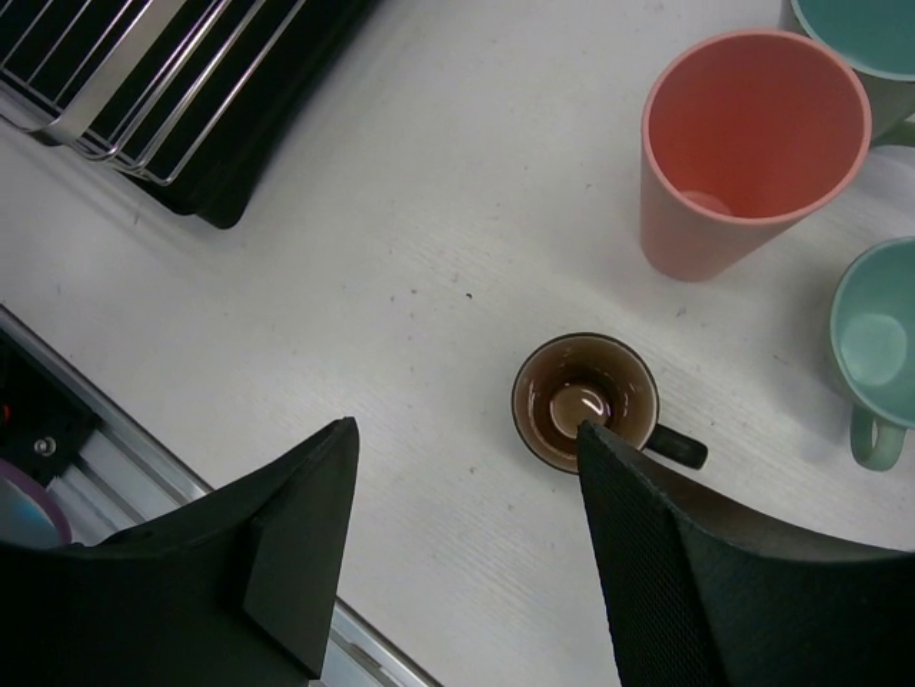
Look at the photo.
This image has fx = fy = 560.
Moving the brown cup at (579, 378) over to the orange cup at (758, 118) requires a horizontal shift in the frame to the right.
Looking at the image, the orange cup at (758, 118) is positioned relative to the teal mug at (872, 318) in this vertical direction: up.
To line the teal mug at (872, 318) up with the gripper, the robot's other arm would have to move it in this image to the left.
The vertical direction in the picture that takes the orange cup at (758, 118) to the brown cup at (579, 378) is down.
